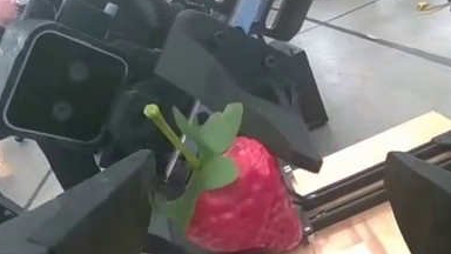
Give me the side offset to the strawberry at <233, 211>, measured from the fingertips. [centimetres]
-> 1.3 centimetres left.
